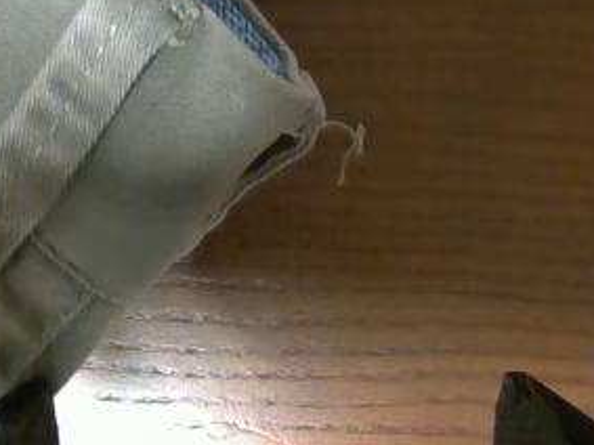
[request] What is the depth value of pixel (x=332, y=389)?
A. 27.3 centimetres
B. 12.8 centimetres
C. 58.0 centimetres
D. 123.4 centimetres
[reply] B.
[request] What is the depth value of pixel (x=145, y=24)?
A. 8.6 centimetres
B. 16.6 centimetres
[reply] A.
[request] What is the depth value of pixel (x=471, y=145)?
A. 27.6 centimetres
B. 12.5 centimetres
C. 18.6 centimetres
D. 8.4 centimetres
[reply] B.
